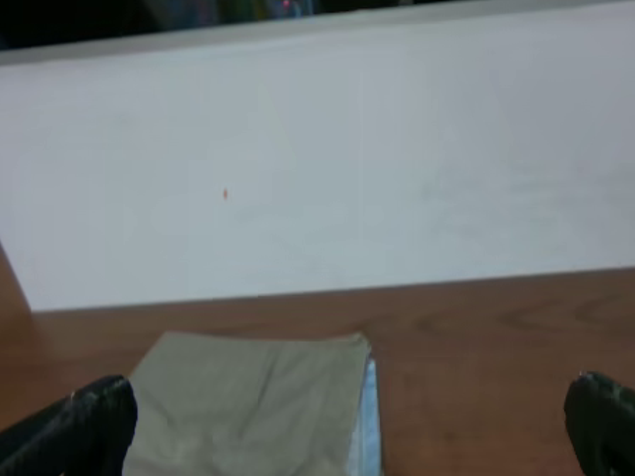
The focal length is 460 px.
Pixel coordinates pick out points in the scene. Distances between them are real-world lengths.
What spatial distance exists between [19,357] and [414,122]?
2.037ft

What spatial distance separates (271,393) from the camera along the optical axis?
0.485 meters

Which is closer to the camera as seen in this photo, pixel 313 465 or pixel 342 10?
pixel 313 465

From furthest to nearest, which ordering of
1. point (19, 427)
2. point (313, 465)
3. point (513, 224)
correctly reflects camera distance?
point (513, 224) → point (313, 465) → point (19, 427)

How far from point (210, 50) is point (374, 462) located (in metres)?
0.499

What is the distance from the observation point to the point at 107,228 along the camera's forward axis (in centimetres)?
69.7

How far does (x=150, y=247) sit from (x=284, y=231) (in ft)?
0.663

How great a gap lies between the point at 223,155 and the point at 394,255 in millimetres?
280

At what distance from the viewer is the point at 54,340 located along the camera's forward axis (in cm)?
68.0

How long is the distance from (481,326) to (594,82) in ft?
1.109

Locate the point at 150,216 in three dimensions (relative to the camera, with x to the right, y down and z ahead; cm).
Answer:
(-23.8, -3.2, 68.1)

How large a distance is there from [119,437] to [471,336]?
52.5 centimetres

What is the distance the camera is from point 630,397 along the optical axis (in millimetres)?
75

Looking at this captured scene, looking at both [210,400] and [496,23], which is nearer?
[210,400]

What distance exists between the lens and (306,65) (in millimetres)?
575

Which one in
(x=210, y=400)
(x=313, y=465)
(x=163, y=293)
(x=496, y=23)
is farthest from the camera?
(x=163, y=293)

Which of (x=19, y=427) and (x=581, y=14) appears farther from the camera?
(x=581, y=14)

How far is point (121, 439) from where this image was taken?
0.309ft

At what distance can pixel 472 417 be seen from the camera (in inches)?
17.71

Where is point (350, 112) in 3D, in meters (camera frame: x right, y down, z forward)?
(0.044, -0.162, 0.592)

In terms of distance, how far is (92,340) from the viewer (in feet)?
2.186

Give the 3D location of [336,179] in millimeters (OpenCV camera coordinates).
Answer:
(27, -81, 631)

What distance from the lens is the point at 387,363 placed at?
53.8 centimetres
